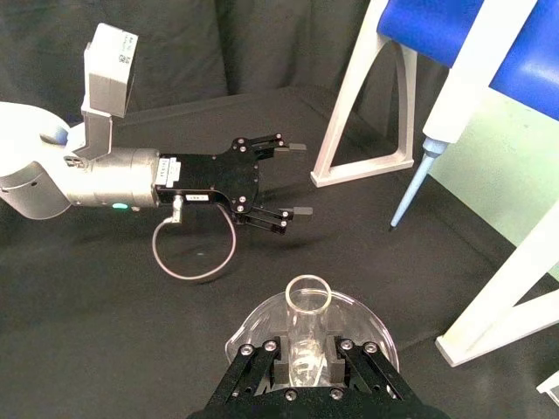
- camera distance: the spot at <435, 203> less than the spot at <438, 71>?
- Yes.
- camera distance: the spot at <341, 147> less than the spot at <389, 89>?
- Yes.
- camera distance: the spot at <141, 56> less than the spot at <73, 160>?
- No.
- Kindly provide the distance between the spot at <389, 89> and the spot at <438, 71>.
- 0.115 m.
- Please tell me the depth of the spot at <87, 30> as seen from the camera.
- 0.582 m.
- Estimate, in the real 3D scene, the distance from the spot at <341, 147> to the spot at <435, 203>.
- 0.183 m.
